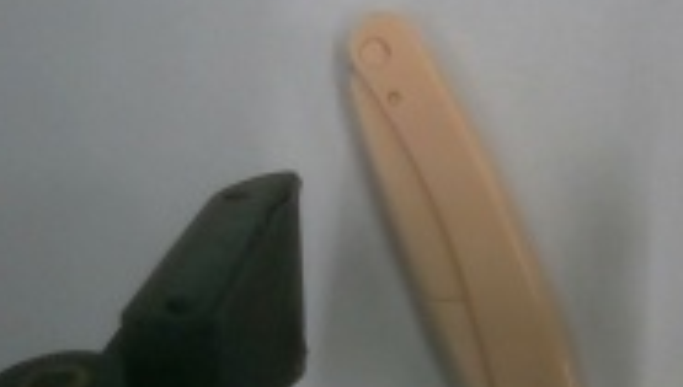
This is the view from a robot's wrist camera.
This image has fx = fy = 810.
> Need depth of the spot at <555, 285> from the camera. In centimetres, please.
12.1
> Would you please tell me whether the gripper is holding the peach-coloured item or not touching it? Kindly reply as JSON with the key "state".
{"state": "not touching it"}
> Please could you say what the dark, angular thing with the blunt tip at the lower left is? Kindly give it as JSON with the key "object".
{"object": "gripper finger"}
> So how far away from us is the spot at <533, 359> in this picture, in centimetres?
11.1
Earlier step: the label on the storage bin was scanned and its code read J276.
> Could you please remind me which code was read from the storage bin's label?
The code read from the storage bin's label was J276.
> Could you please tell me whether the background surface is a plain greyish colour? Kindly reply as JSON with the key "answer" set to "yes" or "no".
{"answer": "yes"}
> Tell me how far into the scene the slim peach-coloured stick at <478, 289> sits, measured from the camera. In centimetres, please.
11.2
